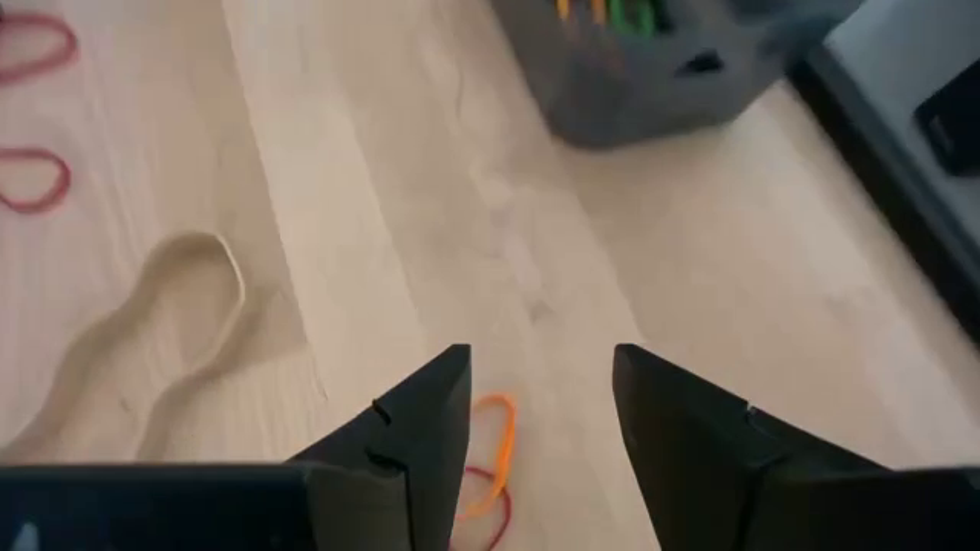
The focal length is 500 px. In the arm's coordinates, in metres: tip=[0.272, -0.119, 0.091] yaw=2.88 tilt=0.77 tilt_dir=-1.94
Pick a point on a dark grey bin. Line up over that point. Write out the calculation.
Dark grey bin: pixel (623, 89)
Spot straight below the gripper: (493, 423)
Offset right in the image ~ 0.050 m
Offset up in the image ~ 0.133 m
Image right, in the arm's axes = (cos(yaw), sin(yaw)) = (cos(2.88), sin(2.88)) = (-0.966, 0.259)
Image up, in the arm's axes = (-sin(yaw), cos(yaw)) = (-0.259, -0.966)
Move = offset right * image right + offset up * image up = 0.050 * (-0.966, 0.259) + 0.133 * (-0.259, -0.966) = (-0.083, -0.116) m
New position = tip + move = (0.272, -0.119) + (-0.083, -0.116) = (0.189, -0.235) m
Distance to move = sqrt((-0.083)**2 + (-0.116)**2) = 0.143 m
Lined up already (within 0.02 m)? 0.143 >= 0.02, so no
